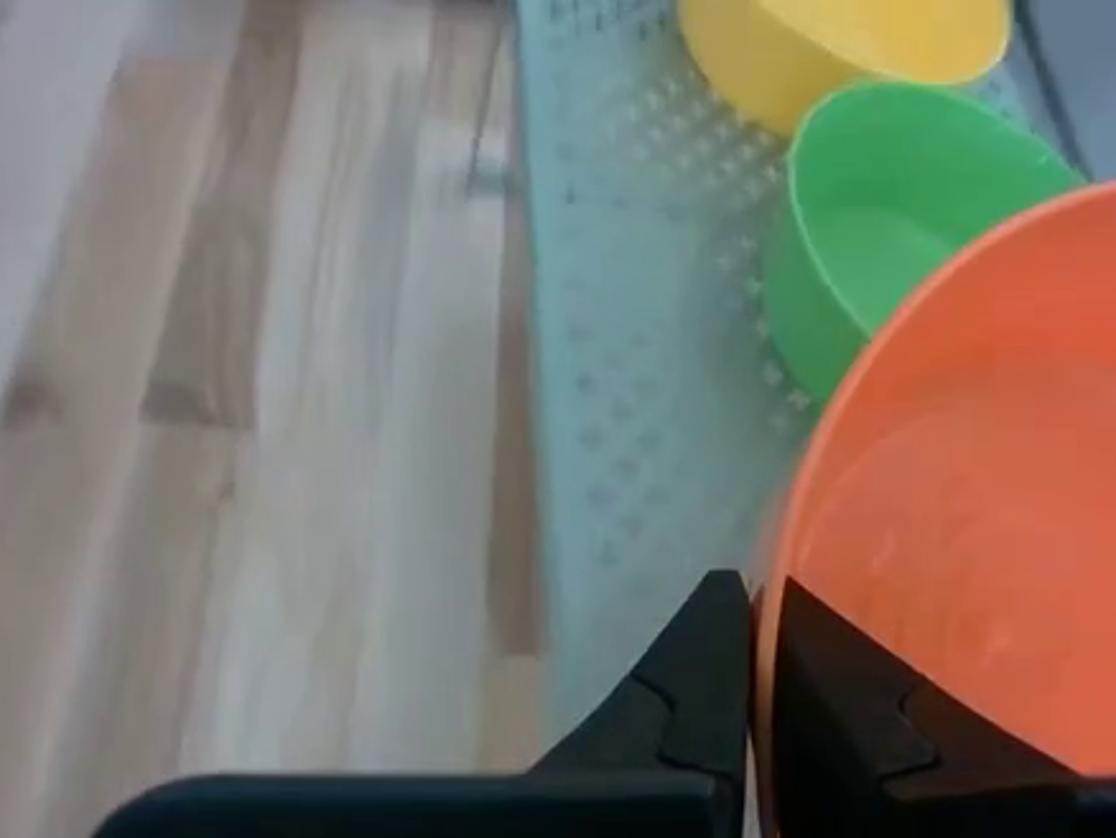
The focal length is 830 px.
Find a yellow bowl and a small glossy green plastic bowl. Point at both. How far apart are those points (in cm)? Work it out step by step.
Yellow bowl: pixel (778, 49), depth ≈ 25.5 cm
Small glossy green plastic bowl: pixel (913, 166), depth ≈ 26.3 cm
Offset in the image plane ≈ 5.5 cm
Depth offset = 26.3 − 25.5 = 0.8 cm
Straight-line distance = √(offset in the image plane² + depth offset²) = √(5.5² + 0.8²) = 5.6 cm
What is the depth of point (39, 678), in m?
0.265
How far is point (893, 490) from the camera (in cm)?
13.0
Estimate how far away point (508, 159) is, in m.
0.423
